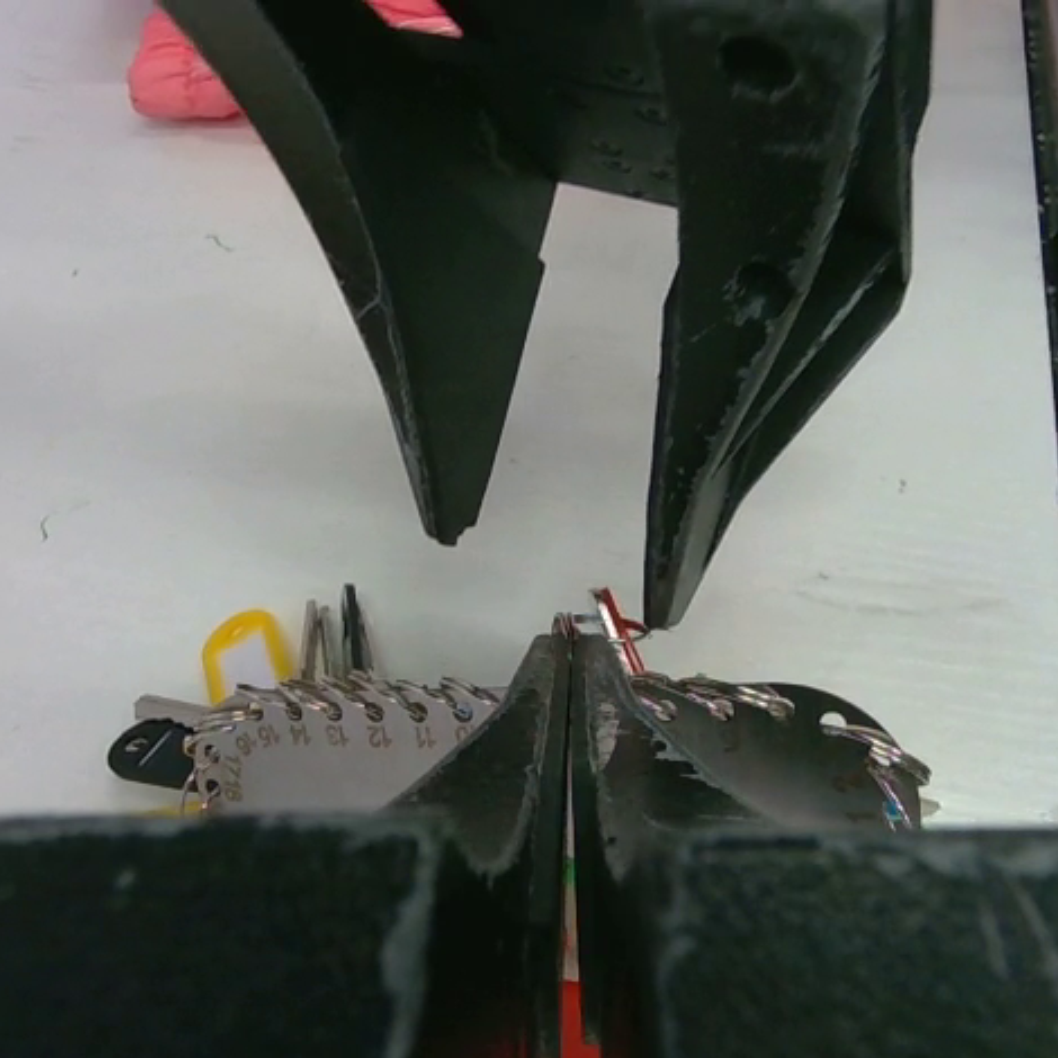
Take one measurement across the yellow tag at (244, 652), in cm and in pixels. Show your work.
Real span ≈ 2.4 cm
Edges: (204, 665), (285, 640)
Span in the image = √((285 - 204)² + (665 - 640)²) = 85 px
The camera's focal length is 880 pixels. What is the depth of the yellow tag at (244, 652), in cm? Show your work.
Distance from the camera = focal length × real span / span in the image = 880 × 2.4 / 85 = 24.8 cm
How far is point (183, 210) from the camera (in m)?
0.357
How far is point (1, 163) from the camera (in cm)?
39.0
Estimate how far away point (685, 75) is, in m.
0.085
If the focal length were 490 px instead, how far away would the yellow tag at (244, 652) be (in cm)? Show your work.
Distance from the camera = focal length × real span / span in the image = 490 × 2.4 / 85 = 13.8 cm
